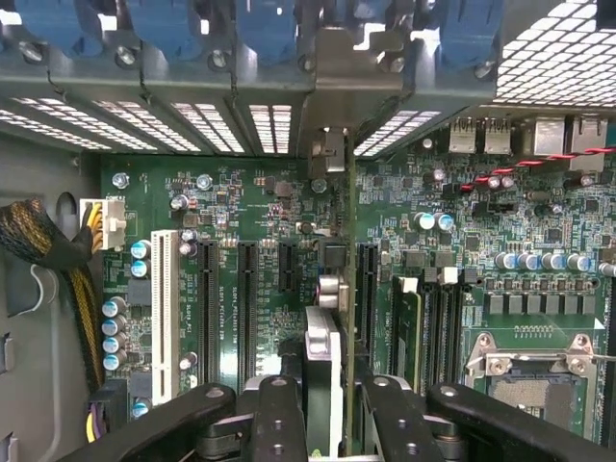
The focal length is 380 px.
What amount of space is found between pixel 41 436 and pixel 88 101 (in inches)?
5.72

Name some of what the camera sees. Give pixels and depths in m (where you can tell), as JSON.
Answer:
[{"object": "gpu", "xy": [332, 318]}, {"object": "motherboard", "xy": [241, 206], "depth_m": 0.195}]

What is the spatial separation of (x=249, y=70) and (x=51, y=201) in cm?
12.6

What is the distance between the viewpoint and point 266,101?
0.321 ft

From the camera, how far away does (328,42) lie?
3.35 inches

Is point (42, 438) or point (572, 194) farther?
point (572, 194)

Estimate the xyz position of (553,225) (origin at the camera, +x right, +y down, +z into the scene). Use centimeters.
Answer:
(13.5, -0.6, 20.5)

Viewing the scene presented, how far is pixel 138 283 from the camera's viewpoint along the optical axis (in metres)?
0.19

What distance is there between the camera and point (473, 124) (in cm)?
18.2

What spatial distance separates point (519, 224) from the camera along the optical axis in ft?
0.67

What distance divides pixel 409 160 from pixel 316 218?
0.06 m

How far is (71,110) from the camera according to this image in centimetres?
10.8

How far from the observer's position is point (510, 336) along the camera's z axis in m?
0.21

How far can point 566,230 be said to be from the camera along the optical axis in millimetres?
205

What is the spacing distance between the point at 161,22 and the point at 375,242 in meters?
0.15

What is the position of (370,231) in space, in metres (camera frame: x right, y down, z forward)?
(0.033, -0.002, 0.199)

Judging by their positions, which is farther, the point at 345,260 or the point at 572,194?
the point at 572,194
